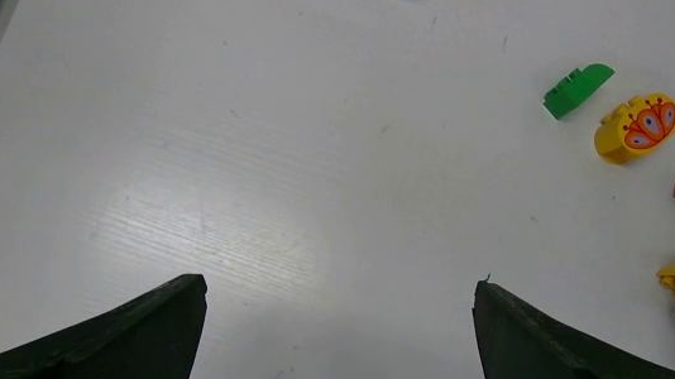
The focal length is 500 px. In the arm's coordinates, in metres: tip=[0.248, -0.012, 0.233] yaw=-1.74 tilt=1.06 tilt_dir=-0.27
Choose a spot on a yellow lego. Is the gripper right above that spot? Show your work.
Yellow lego: pixel (638, 125)
Where the gripper would land: (294, 305)
Gap right in the picture ≈ 0.270 m
Gap up in the picture ≈ 0.147 m
Picture right, in the arm's axes = (cos(yaw), sin(yaw)) = (cos(-1.74), sin(-1.74)) = (-0.168, -0.986)
Picture up, in the arm's axes = (-sin(yaw), cos(yaw)) = (0.986, -0.168)
Move = gap right × picture right + gap up × picture up = 0.270 × (-0.168, -0.986) + 0.147 × (0.986, -0.168) = (0.100, -0.291) m
Goal = tip + move = (0.248, -0.012) + (0.100, -0.291) = (0.348, -0.303) m
Distance to move = √(0.100² + (-0.291)²) = 0.308 m
Lined up (within 0.02 m)? 0.308 ≥ 0.02, so no
